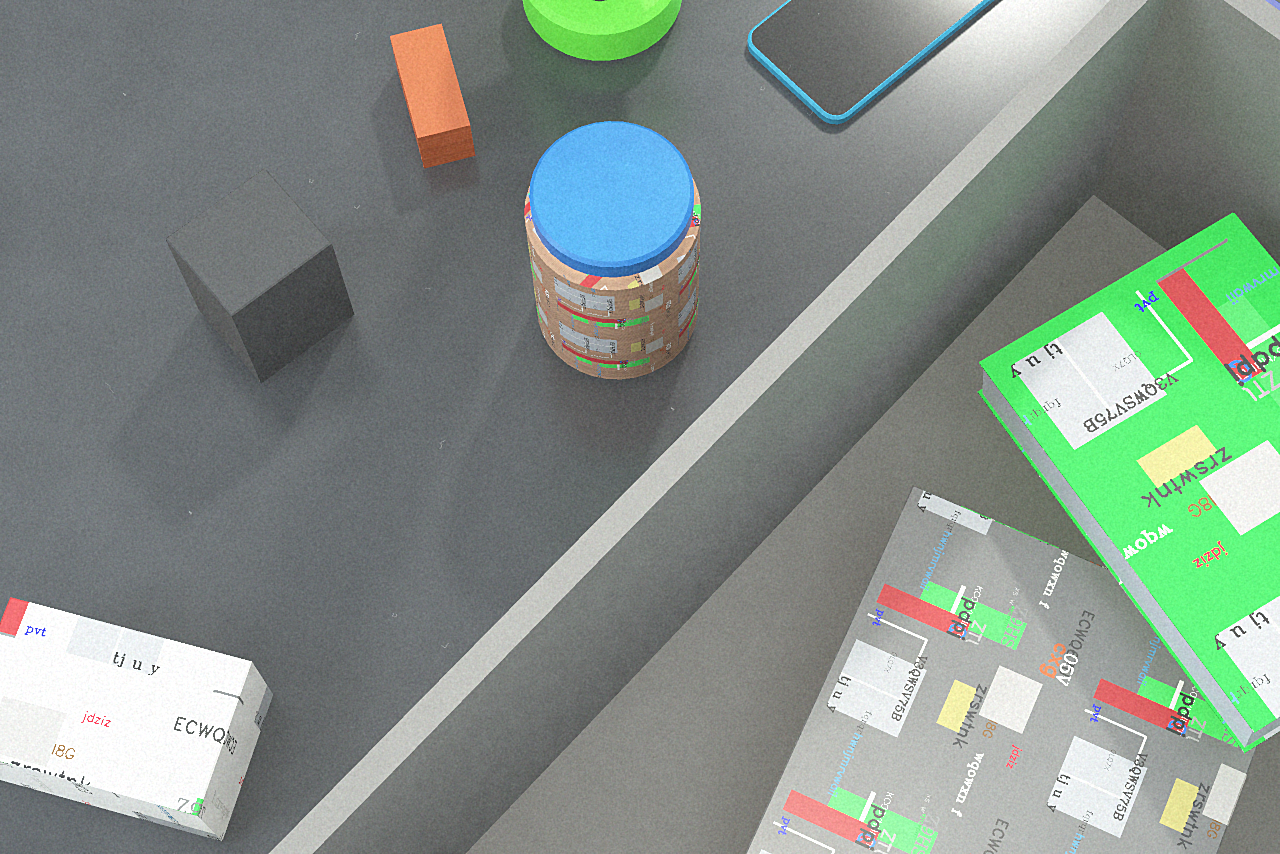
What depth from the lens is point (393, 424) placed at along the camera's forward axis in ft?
3.770

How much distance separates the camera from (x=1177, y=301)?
1.050 m

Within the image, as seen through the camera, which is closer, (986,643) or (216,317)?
(986,643)

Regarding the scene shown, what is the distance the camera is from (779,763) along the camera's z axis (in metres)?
1.074

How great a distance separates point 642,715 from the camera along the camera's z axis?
3.558 feet

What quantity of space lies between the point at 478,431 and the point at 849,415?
20.2cm

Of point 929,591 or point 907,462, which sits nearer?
point 929,591

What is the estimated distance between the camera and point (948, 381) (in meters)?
1.151

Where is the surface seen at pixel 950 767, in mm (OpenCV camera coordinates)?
(146, 160, 1018)

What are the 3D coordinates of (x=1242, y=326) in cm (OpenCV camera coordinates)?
(28.9, -4.8, 104.1)

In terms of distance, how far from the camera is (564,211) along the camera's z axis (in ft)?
3.427

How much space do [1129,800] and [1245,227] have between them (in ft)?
0.937

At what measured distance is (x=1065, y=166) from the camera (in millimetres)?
1086

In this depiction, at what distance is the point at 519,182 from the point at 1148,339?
1.189 ft

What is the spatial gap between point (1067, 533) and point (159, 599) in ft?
1.538

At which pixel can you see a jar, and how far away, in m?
(614, 249), 1.036 m

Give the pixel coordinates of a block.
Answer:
(433, 96)

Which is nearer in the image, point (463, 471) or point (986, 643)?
point (986, 643)

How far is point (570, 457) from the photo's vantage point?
1141 millimetres
